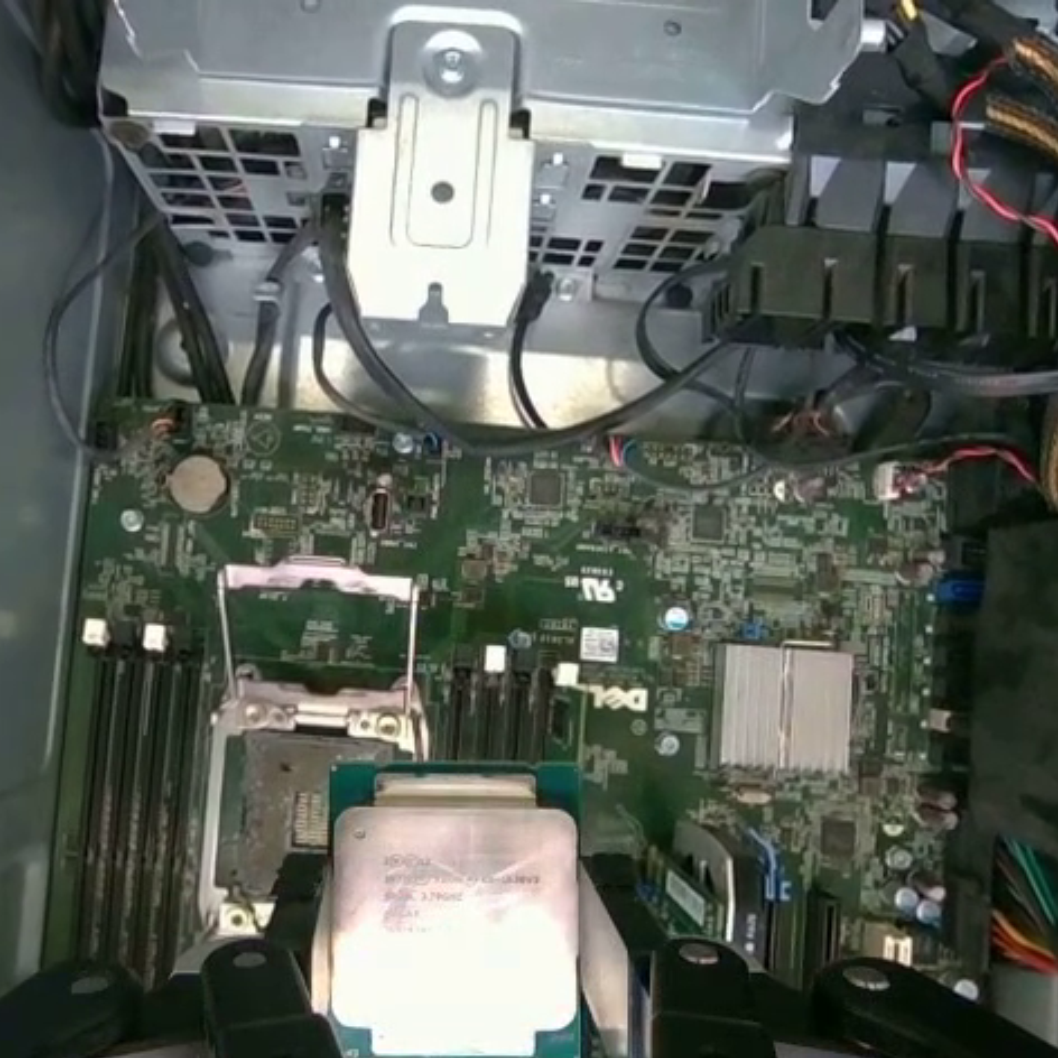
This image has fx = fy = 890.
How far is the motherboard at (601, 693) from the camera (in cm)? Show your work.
True size ≈ 30.2 cm
Edge pixels: (69, 692), (929, 695)
Apparent size = √((929 - 69)² + (695 - 692)²) = 860 px
Depth = focal length · true size / apparent size = 890 · 30.2 / 860 = 31.3 cm
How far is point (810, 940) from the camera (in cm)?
30.0
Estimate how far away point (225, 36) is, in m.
0.243
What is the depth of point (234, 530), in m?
0.316
